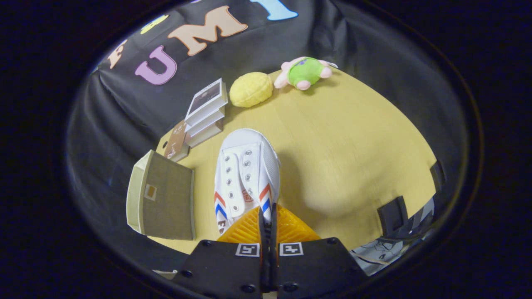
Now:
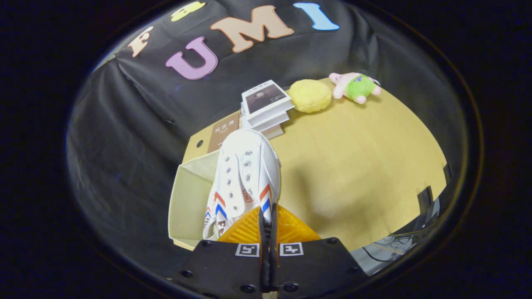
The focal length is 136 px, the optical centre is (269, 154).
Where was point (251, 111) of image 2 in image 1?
[190, 112]
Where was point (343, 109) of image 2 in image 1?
[285, 99]
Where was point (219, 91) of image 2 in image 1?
[181, 93]
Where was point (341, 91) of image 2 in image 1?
[283, 79]
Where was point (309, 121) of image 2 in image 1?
[246, 116]
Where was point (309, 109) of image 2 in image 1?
[245, 103]
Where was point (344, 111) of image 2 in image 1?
[287, 101]
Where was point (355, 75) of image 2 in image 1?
[300, 59]
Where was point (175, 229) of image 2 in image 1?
[134, 219]
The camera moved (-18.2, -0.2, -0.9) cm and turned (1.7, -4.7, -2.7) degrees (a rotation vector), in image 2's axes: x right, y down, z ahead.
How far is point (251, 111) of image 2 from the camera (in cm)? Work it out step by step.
Match in image 1: (190, 112)
Lens distortion: too large to triangulate
Depth by eye ≈ 45.7 cm
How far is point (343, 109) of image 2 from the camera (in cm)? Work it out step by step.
Match in image 1: (285, 99)
Lens distortion: too large to triangulate
Depth by eye ≈ 43.7 cm
